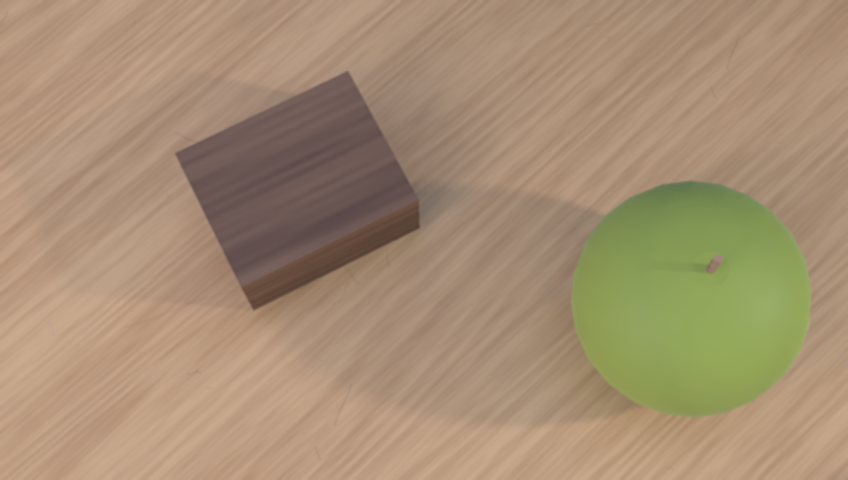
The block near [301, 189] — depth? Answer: ~39.7 cm
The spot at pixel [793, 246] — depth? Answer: ~36.7 cm
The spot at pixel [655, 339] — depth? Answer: ~35.5 cm
